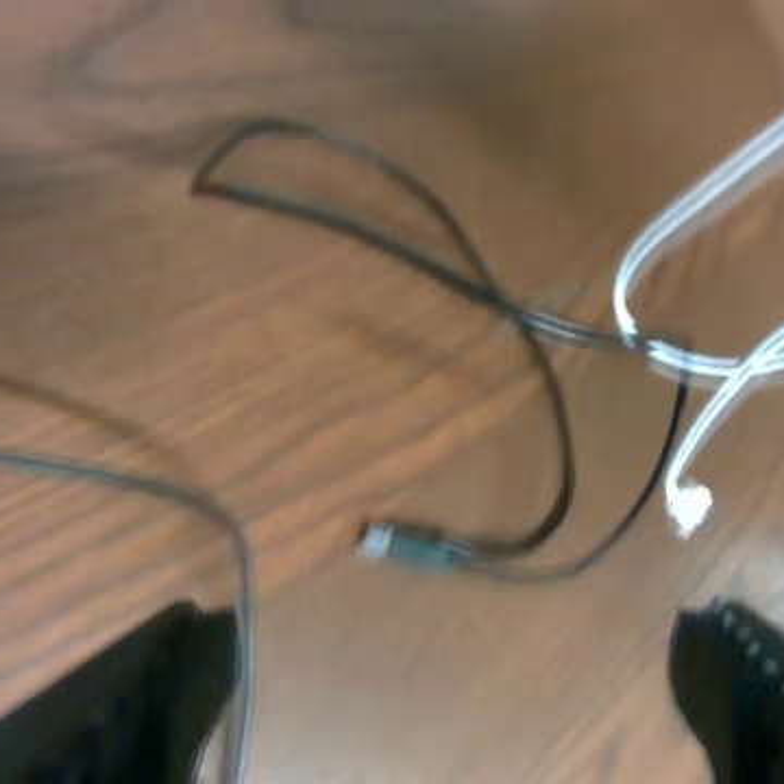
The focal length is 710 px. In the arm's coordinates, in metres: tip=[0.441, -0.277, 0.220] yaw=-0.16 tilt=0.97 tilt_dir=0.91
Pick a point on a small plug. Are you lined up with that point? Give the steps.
Small plug: pixel (412, 545)
Going straight down, the gripper lands at: (111, 646)
Offset right in the picture ≈ 0.130 m
Offset up in the picture ≈ 0.049 m
Picture right, in the arm's axes = (cos(yaw), sin(yaw)) = (cos(-0.16), sin(-0.16)) = (0.987, -0.159)
Picture up, in the arm's axes = (-sin(yaw), cos(yaw)) = (0.159, 0.987)
Move = offset right × picture right + offset up × picture up = 0.130 × (0.987, -0.159) + 0.049 × (0.159, 0.987) = (0.136, 0.028) m
Target = tip + move = (0.441, -0.277) + (0.136, 0.028) = (0.577, -0.249) m
Distance to move = √(0.136² + 0.028²) = 0.139 m
Lined up (within 0.02 m)? 0.139 ≥ 0.02, so no
